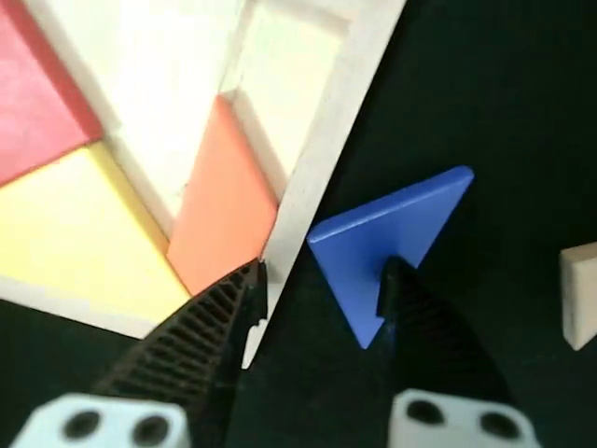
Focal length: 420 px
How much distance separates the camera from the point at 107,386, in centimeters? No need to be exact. 8 cm
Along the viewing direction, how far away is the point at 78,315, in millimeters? 135 mm
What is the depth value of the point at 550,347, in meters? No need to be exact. 0.14 m
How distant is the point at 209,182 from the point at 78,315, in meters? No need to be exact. 0.07 m
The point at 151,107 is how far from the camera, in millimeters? 112 mm
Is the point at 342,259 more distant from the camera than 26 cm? nope
